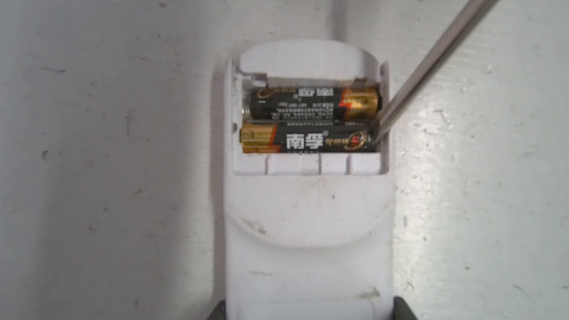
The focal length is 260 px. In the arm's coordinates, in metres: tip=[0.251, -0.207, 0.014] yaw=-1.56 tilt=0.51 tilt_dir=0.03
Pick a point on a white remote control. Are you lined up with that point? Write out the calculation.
White remote control: at (307, 232)
Where the gripper would land: (301, 317)
Offset right in the picture: about 0.002 m
Offset up in the picture: about 0.031 m
Picture right, in the arm's axes = (cos(yaw), sin(yaw)) = (cos(-1.56), sin(-1.56)) = (0.011, -1.000)
Picture up, in the arm's axes = (-sin(yaw), cos(yaw)) = (1.000, 0.011)
Move = offset right * picture right + offset up * picture up = 0.002 * (0.011, -1.000) + 0.031 * (1.000, 0.011) = (0.031, -0.002) m
Target = tip + move = (0.251, -0.207) + (0.031, -0.002) = (0.282, -0.209) m
Length of the move = sqrt(0.031^2 + (-0.002)^2) = 0.031 m
Lined up (within 0.02 m)? 0.031 >= 0.02, so no
